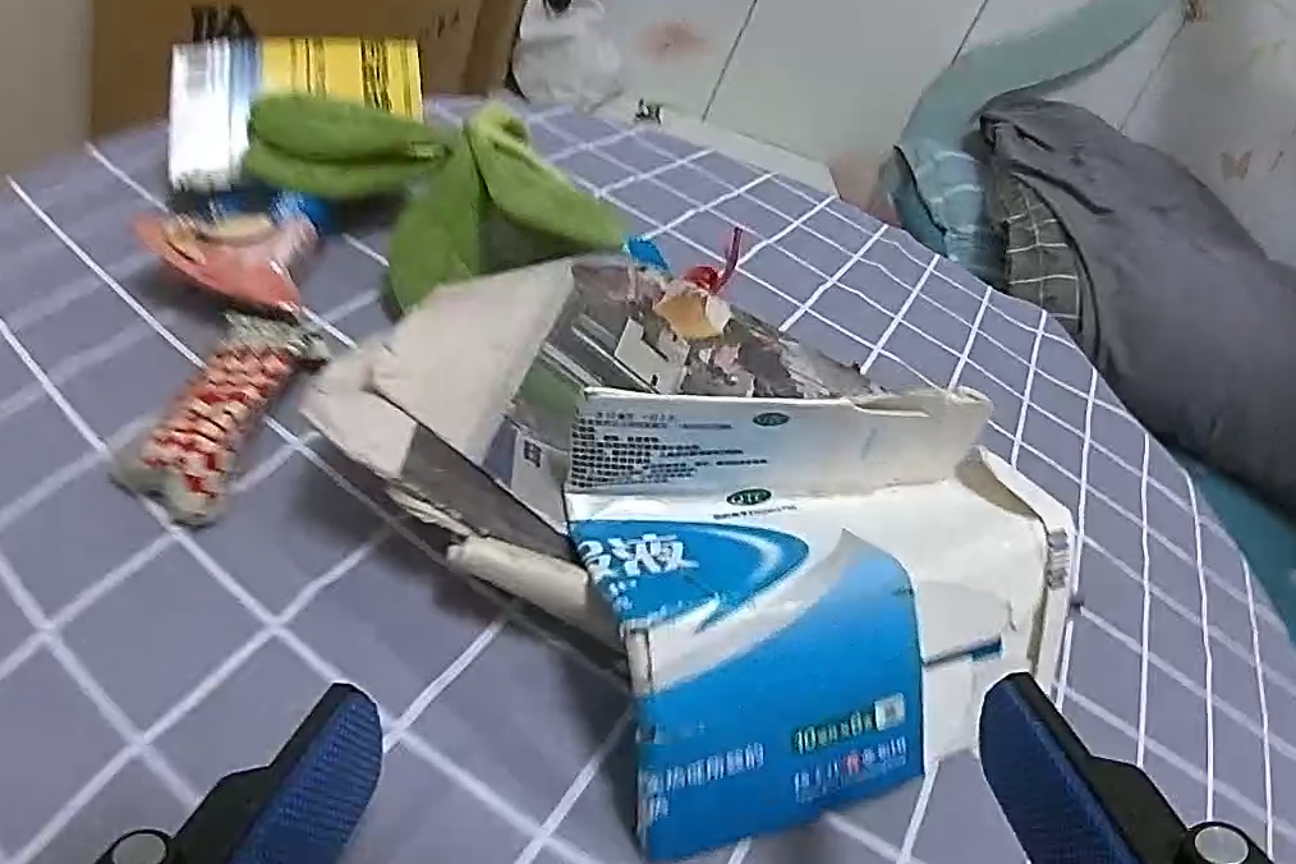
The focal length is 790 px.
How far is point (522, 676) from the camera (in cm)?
15.1
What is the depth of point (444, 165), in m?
0.230
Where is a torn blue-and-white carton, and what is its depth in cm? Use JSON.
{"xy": [821, 583], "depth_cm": 14.1}
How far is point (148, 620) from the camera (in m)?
0.127
